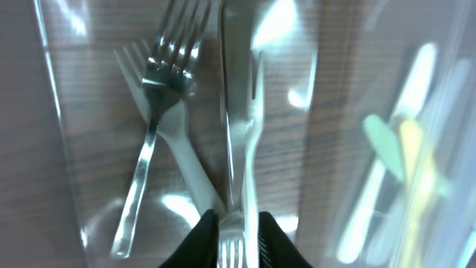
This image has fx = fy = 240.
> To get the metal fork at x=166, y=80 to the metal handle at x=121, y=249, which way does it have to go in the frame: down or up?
down
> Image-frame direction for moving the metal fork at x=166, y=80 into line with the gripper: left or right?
right
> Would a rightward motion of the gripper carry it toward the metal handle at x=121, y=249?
No
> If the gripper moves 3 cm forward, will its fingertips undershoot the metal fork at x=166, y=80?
Yes
